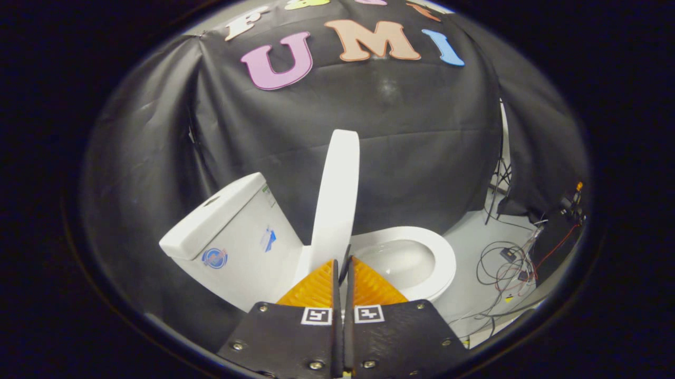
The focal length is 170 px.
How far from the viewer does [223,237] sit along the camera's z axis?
0.248m

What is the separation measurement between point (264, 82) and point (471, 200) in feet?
4.266

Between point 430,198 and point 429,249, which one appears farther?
point 430,198

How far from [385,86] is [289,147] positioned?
1.652 ft

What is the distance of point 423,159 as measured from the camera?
0.695m

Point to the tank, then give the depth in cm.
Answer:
[232,237], 27.2 cm

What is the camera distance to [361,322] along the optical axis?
0.190ft

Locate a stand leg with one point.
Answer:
(501, 184)

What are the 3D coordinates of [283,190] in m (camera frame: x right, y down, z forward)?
(-0.267, -0.033, 0.758)

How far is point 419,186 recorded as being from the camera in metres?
0.754

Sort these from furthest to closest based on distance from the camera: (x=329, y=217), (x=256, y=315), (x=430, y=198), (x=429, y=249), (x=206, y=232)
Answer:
(x=430, y=198)
(x=429, y=249)
(x=206, y=232)
(x=329, y=217)
(x=256, y=315)

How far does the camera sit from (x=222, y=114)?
549 mm

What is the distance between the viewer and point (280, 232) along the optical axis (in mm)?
468

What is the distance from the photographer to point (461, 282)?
60.4cm

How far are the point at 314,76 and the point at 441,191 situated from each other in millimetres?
844

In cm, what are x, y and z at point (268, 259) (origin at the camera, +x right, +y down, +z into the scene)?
(-17.5, 17.2, 36.2)

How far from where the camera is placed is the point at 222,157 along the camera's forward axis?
0.556m

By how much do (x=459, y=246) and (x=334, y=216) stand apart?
1056mm

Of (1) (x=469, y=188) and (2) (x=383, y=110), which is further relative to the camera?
(1) (x=469, y=188)
